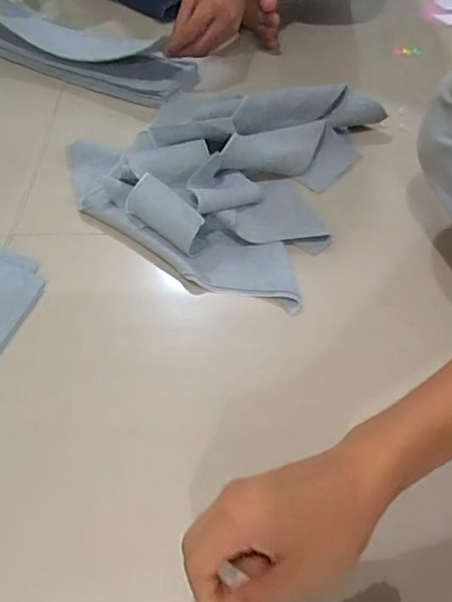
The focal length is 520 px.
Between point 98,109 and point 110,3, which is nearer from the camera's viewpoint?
point 98,109

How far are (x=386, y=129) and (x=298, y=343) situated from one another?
14.14 inches

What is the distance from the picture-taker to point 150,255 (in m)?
0.552

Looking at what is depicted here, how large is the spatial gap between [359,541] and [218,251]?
1.062 ft

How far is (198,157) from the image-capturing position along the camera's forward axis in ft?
1.950

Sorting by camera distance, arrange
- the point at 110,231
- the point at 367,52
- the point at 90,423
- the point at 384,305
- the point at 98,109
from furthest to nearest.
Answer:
1. the point at 367,52
2. the point at 98,109
3. the point at 110,231
4. the point at 384,305
5. the point at 90,423

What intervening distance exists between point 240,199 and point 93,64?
0.370 meters

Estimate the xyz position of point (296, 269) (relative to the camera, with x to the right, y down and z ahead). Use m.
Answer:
(0.072, -0.033, 0.541)

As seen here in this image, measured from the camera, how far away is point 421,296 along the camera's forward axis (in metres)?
0.527

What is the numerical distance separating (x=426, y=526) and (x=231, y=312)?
0.240 metres

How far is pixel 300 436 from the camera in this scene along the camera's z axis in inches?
18.52

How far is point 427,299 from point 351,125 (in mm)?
273

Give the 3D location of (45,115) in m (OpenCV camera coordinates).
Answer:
(-0.265, -0.272, 0.734)

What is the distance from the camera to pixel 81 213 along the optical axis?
596 millimetres

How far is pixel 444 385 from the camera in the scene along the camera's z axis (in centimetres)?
34.0

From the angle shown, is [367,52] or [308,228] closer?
[308,228]

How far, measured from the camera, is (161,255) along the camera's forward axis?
54.6cm

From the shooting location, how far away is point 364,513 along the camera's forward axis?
317 mm

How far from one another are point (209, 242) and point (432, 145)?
0.242 meters

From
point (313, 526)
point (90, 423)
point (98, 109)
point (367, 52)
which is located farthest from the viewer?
point (367, 52)

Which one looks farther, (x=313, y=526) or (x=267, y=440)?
(x=267, y=440)

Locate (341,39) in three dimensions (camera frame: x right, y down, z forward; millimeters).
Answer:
(196, -446, 869)

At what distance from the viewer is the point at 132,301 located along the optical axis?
0.511 m
